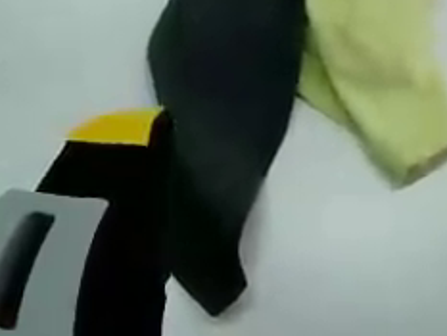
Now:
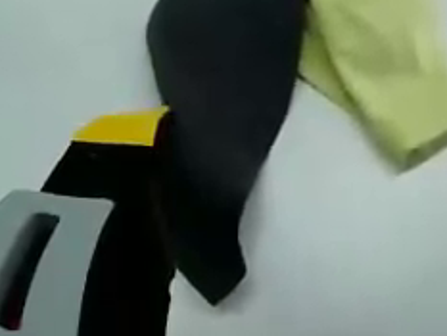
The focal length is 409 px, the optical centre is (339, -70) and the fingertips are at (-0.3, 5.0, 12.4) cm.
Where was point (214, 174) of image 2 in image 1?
[214, 187]
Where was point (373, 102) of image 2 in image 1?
[371, 120]
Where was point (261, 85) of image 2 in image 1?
[260, 103]
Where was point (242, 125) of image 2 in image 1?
[241, 140]
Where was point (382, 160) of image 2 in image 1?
[381, 176]
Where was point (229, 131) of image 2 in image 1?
[228, 145]
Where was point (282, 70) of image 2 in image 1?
[282, 88]
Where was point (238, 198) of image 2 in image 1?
[239, 212]
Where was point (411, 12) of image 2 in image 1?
[408, 33]
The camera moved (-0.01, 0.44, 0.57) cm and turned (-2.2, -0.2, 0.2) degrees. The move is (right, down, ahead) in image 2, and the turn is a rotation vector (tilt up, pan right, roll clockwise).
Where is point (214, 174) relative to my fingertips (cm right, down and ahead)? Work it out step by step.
Match in image 1: (214, 187)
Lens distortion: too large to triangulate
Estimated depth ≈ 14.9 cm
Right of the camera ≈ -5.5 cm
Down from the camera ≈ 10.6 cm
From the fingertips = (right, down, depth) - fingertips = (-5.5, 10.6, 14.9) - (-0.3, 5.0, 12.4) = (-5.2, 5.6, 2.5) cm
Between the fingers? no
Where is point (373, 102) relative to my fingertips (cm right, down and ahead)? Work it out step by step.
Match in image 1: (371, 120)
Lens distortion: too large to triangulate
Estimated depth ≈ 20.7 cm
Right of the camera ≈ 1.8 cm
Down from the camera ≈ 9.3 cm
From the fingertips = (right, down, depth) - fingertips = (1.8, 9.3, 20.7) - (-0.3, 5.0, 12.4) = (2.1, 4.3, 8.3) cm
Between the fingers? no
